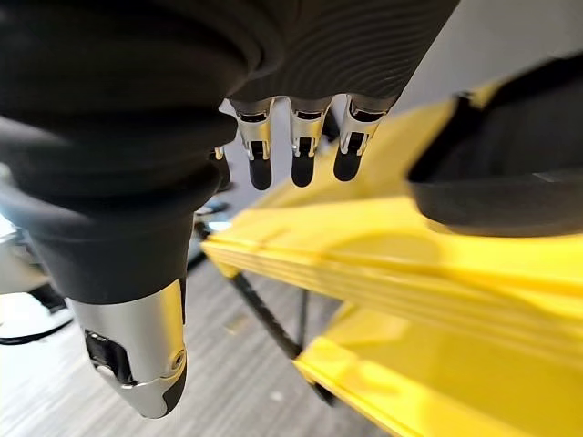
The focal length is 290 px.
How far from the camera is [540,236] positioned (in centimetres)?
15.0

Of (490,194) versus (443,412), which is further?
(443,412)

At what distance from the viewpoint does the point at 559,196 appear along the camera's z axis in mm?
134

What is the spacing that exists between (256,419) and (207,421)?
18.1 centimetres

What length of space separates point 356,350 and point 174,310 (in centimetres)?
61.6

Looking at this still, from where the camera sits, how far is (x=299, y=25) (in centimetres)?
6.0

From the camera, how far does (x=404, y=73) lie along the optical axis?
82mm

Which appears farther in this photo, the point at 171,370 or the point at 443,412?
the point at 443,412

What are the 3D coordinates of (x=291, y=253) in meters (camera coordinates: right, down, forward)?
(0.015, 0.022, 0.304)

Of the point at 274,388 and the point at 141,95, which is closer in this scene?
the point at 141,95

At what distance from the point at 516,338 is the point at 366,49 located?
0.16 meters

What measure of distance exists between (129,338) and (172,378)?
0.84 inches

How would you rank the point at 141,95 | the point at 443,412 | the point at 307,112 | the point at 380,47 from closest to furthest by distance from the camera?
the point at 141,95, the point at 380,47, the point at 307,112, the point at 443,412

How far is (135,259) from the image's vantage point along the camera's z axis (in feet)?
0.20

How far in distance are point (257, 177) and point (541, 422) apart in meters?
0.49

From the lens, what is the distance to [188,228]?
70 mm

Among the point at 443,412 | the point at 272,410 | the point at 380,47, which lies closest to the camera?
the point at 380,47

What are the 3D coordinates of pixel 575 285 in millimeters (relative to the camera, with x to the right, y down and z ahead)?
(125, 22, 120)

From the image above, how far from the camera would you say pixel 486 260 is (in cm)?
15.5

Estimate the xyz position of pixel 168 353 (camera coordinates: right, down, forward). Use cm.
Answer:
(-3.0, 3.4, 8.1)

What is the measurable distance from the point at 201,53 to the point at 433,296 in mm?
176

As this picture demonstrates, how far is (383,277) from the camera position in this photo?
19.8 centimetres

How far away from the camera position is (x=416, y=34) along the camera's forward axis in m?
0.07
